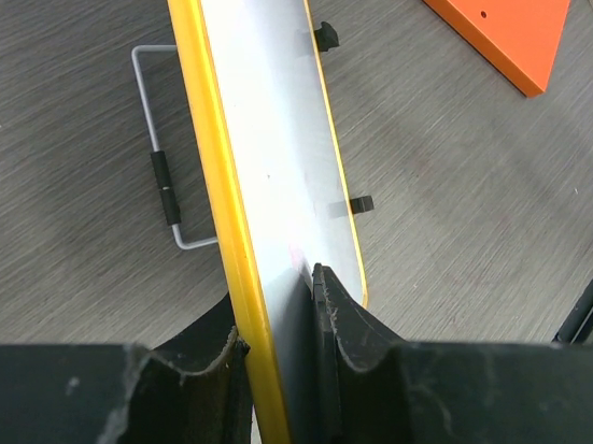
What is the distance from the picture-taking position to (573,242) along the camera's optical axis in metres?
0.513

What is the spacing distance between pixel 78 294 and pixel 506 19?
51.4cm

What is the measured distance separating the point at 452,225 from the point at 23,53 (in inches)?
15.61

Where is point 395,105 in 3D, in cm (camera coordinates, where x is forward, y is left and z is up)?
(41.9, -9.8, 11.6)

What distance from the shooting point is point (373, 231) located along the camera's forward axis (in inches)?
15.41

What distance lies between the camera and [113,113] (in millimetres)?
308

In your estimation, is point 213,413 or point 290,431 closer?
point 213,413

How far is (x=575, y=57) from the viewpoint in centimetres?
55.7

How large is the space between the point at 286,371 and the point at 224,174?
1.82 inches

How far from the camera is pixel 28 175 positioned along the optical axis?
281mm

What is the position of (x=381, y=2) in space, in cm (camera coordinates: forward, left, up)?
(42.6, -8.6, 22.3)

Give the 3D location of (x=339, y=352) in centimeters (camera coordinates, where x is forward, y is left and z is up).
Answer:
(7.8, -0.8, -2.4)

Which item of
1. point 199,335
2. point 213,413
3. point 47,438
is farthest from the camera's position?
point 199,335

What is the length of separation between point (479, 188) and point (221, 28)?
0.413m

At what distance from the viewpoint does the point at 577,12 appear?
57.1 cm

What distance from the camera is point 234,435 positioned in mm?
91

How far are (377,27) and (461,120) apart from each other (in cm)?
13.4

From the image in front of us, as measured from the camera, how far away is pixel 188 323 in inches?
12.37

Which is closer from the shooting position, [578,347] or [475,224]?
[578,347]

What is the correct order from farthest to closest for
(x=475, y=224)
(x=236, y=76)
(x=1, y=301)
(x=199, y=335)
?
(x=475, y=224) > (x=1, y=301) > (x=236, y=76) > (x=199, y=335)

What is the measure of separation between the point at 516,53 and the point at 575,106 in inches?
5.57

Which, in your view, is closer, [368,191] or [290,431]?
[290,431]

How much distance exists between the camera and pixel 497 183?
468 millimetres
